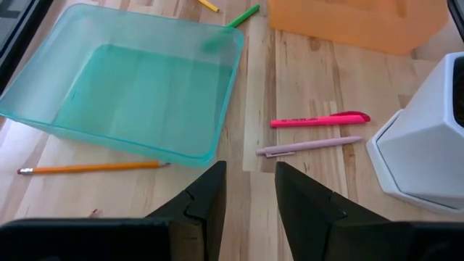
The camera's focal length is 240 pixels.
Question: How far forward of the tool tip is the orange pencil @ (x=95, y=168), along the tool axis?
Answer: I'd say 16.8 centimeters.

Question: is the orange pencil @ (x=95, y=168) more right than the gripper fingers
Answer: No

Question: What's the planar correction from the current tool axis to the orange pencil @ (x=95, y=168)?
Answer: Move 18.8 centimeters left and 9.0 centimeters down.

